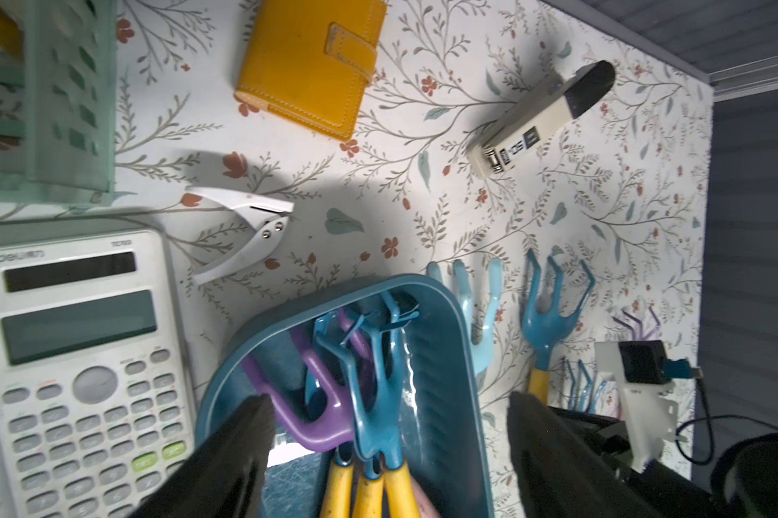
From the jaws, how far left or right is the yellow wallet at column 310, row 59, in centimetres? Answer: Left: 4.7 cm
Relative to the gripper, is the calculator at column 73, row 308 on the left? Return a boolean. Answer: True
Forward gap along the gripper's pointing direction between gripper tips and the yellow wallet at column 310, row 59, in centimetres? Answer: 16.6 cm
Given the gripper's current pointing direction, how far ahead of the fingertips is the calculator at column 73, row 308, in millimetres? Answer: 66 mm
